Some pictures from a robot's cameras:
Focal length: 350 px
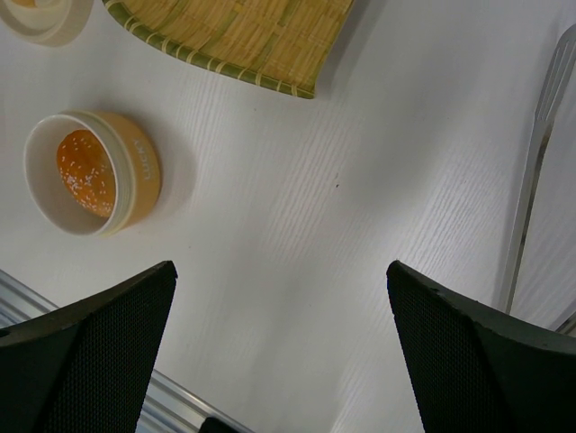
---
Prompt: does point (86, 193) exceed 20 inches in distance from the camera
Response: Nope

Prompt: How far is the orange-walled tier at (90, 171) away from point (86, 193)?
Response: 0.8 inches

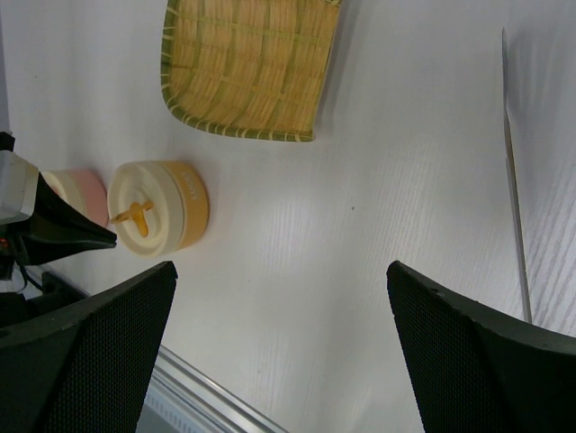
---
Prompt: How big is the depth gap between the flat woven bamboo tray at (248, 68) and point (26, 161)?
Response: 4.9 inches

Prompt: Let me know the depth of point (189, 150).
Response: 17.4 inches

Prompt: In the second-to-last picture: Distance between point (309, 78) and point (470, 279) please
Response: 7.8 inches

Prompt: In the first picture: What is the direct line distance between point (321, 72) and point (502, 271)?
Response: 8.1 inches

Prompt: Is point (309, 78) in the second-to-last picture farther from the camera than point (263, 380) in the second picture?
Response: Nope

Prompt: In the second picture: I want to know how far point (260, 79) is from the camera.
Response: 13.9 inches

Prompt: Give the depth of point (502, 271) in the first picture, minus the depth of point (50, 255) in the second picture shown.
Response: -2.8 inches

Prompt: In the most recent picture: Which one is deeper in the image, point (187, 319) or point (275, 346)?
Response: Point (187, 319)

